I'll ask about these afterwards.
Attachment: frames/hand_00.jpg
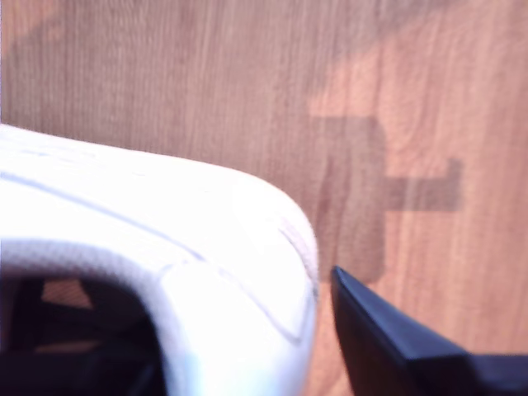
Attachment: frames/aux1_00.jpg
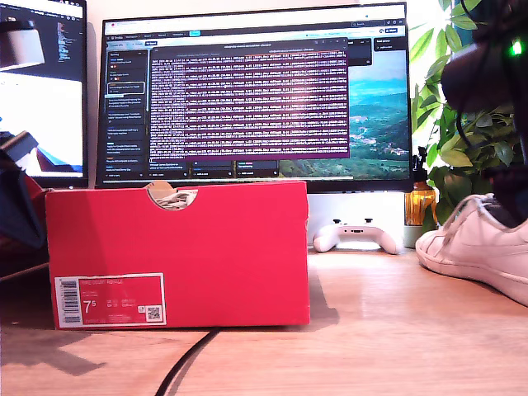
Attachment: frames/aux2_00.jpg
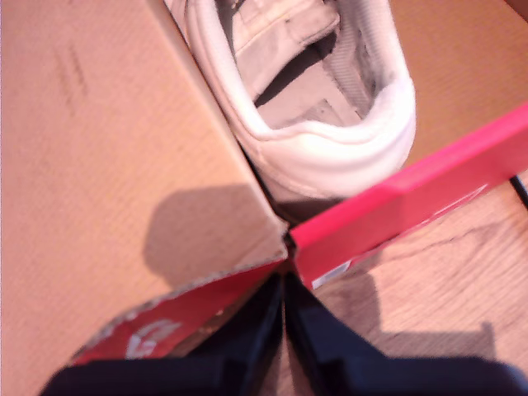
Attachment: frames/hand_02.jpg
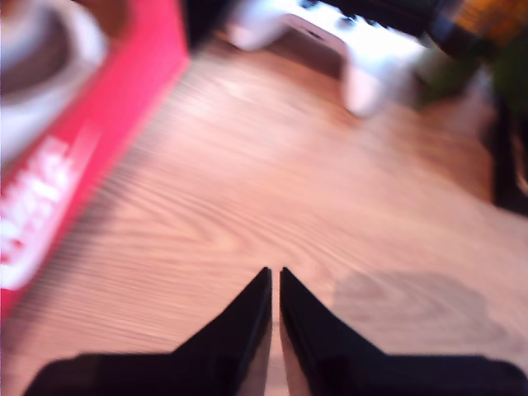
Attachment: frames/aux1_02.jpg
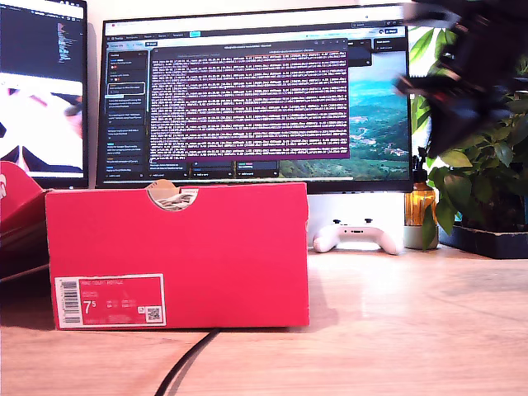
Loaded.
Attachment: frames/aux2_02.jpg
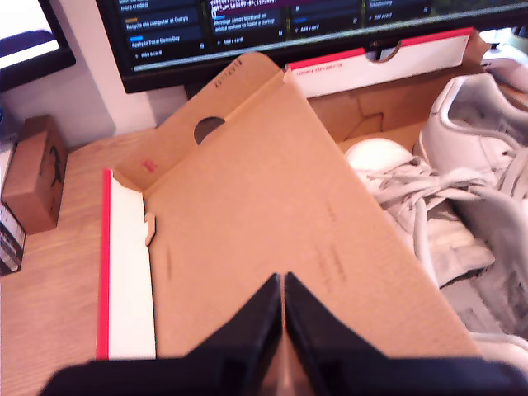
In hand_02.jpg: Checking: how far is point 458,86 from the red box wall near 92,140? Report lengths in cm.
30.9 centimeters
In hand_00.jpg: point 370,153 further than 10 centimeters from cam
yes
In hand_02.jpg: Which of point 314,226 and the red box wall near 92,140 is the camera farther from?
point 314,226
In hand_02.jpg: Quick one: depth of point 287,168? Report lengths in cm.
31.9 centimeters
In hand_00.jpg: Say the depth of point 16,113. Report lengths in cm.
16.2 centimeters
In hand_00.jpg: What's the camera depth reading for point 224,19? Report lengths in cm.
15.3 centimeters
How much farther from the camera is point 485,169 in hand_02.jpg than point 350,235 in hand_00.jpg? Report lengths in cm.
17.4 centimeters
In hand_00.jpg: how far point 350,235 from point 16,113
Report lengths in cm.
15.3 centimeters
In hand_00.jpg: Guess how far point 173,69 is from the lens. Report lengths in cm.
15.6 centimeters
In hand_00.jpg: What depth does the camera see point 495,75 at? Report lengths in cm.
15.3 centimeters
